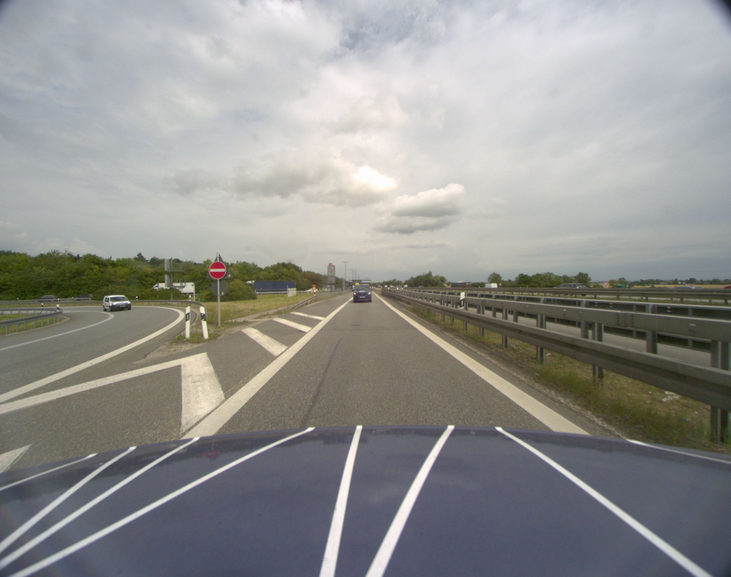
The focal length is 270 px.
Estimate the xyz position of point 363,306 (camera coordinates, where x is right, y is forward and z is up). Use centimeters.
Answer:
(-22, 2270, -150)

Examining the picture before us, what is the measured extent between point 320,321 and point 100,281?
8264 centimetres

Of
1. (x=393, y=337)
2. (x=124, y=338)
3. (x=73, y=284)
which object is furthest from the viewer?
(x=73, y=284)

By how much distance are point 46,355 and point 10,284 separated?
90.5 m

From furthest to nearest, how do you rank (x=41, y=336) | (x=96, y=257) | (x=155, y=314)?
1. (x=96, y=257)
2. (x=155, y=314)
3. (x=41, y=336)

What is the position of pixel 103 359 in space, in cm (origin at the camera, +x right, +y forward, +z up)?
(-692, 697, -187)

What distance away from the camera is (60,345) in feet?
32.0

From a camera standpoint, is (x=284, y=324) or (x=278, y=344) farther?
(x=284, y=324)

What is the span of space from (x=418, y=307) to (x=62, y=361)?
613 inches

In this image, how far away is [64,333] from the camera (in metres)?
13.4

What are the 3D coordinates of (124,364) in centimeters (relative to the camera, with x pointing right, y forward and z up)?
(-573, 631, -181)

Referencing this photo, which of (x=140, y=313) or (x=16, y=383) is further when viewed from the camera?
(x=140, y=313)

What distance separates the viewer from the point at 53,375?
5.71 metres

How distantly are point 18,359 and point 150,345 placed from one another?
3.34m

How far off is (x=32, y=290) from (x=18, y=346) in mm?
80953

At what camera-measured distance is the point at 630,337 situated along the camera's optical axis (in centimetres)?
324

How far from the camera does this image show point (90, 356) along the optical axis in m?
7.41

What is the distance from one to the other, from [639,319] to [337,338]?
7.00 metres

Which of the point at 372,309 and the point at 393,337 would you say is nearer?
the point at 393,337

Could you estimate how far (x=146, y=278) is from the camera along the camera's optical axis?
70.0 metres

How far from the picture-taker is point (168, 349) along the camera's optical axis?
7.87 m

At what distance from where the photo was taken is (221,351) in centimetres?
734

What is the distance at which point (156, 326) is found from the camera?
1383 cm
